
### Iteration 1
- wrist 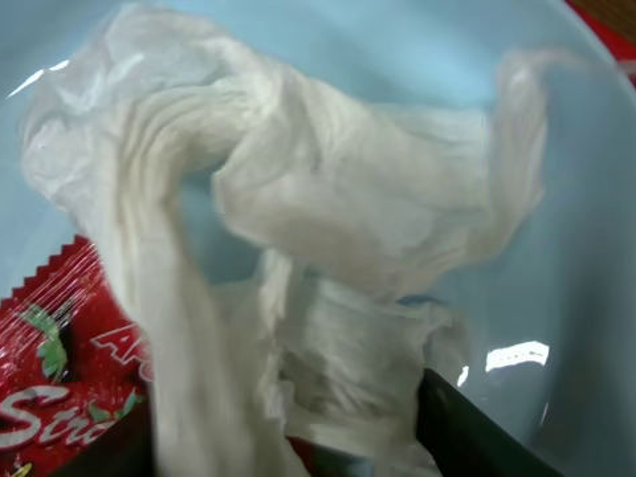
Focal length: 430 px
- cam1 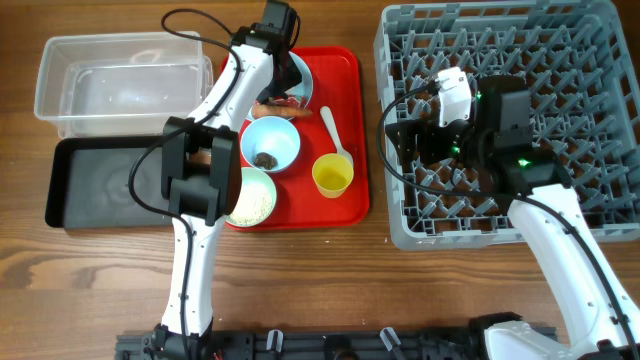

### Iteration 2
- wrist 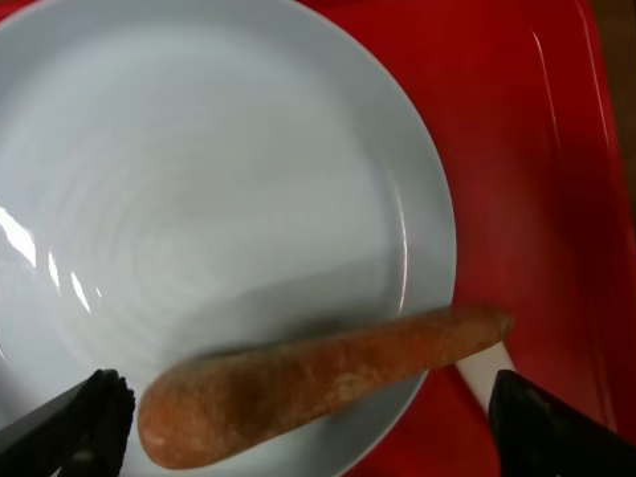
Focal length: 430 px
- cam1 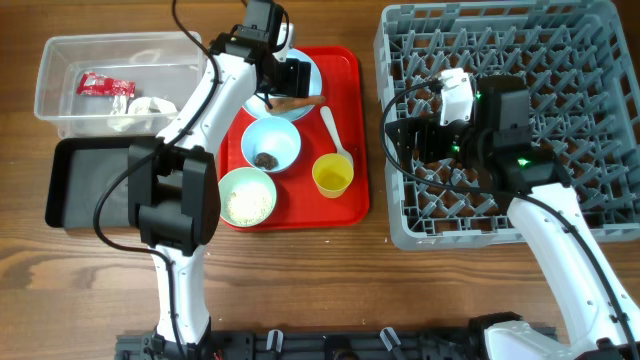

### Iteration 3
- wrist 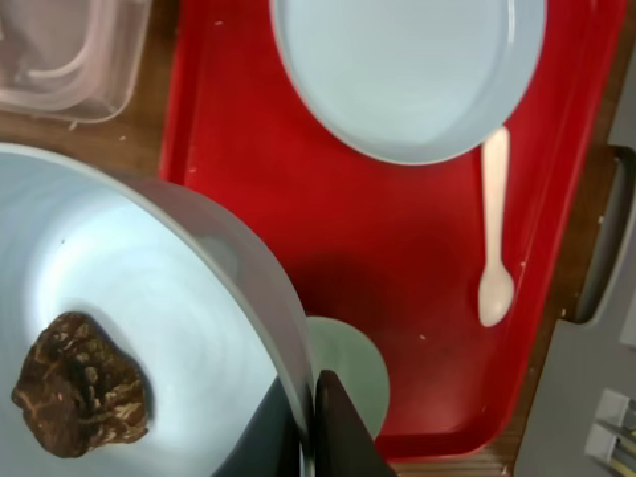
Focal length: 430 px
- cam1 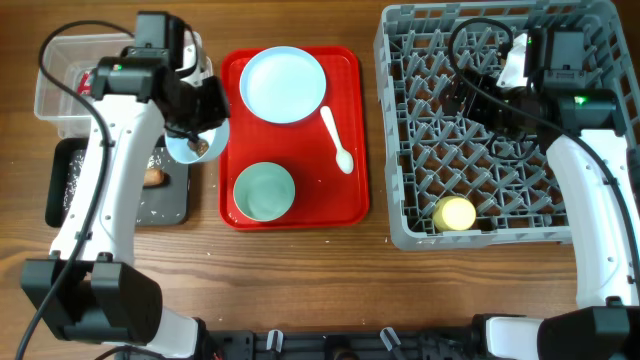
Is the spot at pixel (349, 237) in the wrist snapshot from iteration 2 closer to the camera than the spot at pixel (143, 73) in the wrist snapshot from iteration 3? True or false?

True

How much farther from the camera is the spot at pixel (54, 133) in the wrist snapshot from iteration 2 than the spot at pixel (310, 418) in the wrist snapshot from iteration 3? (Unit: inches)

2.7

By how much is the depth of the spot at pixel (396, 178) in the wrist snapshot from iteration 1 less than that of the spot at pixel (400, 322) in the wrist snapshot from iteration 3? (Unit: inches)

9.3

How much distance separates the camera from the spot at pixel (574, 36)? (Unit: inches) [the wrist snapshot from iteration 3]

12.5

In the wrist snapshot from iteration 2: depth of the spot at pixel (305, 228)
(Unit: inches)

6.4

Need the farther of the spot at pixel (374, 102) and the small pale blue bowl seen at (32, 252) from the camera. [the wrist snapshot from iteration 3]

spot at pixel (374, 102)

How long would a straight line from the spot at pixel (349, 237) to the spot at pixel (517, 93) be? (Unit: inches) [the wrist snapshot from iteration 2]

3.7

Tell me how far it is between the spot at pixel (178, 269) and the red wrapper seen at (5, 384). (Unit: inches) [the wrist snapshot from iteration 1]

2.1

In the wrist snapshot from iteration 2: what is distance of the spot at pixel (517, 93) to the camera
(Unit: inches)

7.1

